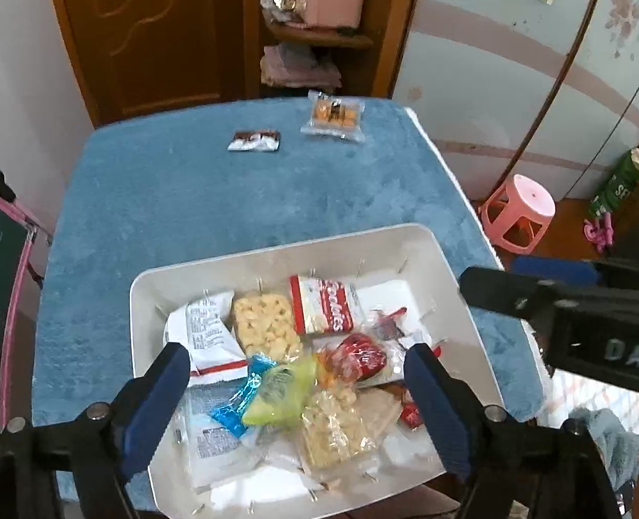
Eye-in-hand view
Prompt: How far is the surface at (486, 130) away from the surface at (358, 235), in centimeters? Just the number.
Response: 109.8

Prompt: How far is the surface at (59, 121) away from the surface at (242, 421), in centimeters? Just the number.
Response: 147.2

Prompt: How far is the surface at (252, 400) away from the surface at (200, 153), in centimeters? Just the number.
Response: 40.6

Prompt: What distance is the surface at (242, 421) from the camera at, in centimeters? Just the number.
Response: 22.6

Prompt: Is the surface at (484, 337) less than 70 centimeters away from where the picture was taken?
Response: yep

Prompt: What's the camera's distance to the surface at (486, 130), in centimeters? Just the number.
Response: 106.8

